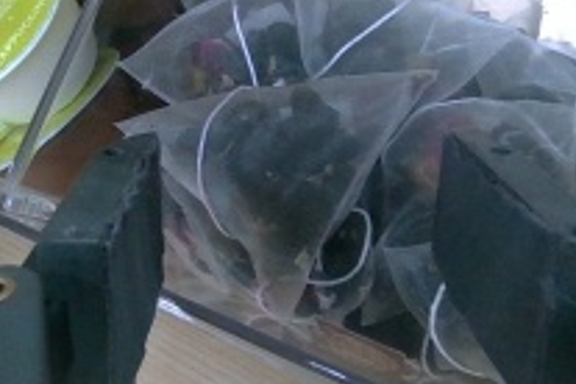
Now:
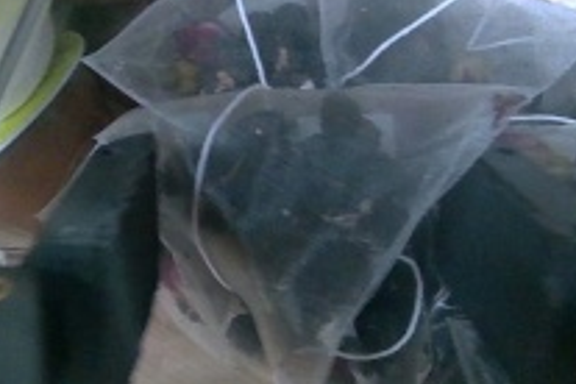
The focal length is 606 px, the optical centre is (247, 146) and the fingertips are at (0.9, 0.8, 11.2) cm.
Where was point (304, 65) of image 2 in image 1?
[290, 68]
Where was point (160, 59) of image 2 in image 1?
[178, 66]
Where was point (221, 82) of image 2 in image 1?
[223, 82]
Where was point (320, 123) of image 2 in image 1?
[291, 109]
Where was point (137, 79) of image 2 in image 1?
[160, 79]
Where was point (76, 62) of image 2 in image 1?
[113, 68]
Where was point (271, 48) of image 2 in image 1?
[263, 56]
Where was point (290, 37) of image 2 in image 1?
[279, 47]
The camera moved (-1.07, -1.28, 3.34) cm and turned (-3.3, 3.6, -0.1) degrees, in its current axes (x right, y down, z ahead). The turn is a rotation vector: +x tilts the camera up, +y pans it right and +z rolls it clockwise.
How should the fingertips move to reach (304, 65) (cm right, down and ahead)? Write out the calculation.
Match in image 1: (290, 68)
Lens distortion: small
Without the rotation = (290, 68) rotated by (3.3, -3.6, 0.1) degrees = (252, 32)
Disparity in x = 252 - 304 = -52 px
Pixels from centre = 252 - 247 = 5 px
Depth = (focal length × move right - pixels from centre × move ahead) / disparity = (606 × (-1.07) - 5 × 3.34) / (-52) = (-648.42 - 16.7) / (-52) = -665.12 / (-52) = 12.8 cm
Right of the camera = (x - centre x) × depth / focal length = (304 - 247) × 12.8 / 606 = 1.2 cm
Down from the camera = (y - centre y) × depth / focal length = (65 - 146) × 12.8 / 606 = -1.7 cm
From the fingertips = (right, down, depth) - fingertips = (1.2, -1.7, 12.8) - (0.9, 0.8, 11.2) = (0.3, -2.5, 1.6) cm
Between the fingers? no
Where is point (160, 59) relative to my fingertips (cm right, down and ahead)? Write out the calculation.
Match in image 1: (178, 66)
Lens distortion: small
Without the rotation = (178, 66) rotated by (3.3, -3.6, 0.1) degrees = (138, 29)
Disparity in y = 29 - 59 = -30 px
Pixels from centre = 29 - 146 = -117 px
Depth = (focal length × move down - pixels from centre × move ahead) / disparity = (606 × (-1.28) - (-117) × 3.34) / (-30) = (-775.68 - (-390.78)) / (-30) = -384.9 / (-30) = 12.8 cm
Right of the camera = (x - centre x) × depth / focal length = (160 - 247) × 12.8 / 606 = -1.8 cm
Down from the camera = (y - centre y) × depth / focal length = (59 - 146) × 12.8 / 606 = -1.8 cm
From the fingertips = (right, down, depth) - fingertips = (-1.8, -1.8, 12.8) - (0.9, 0.8, 11.2) = (-2.7, -2.6, 1.6) cm
Between the fingers? no
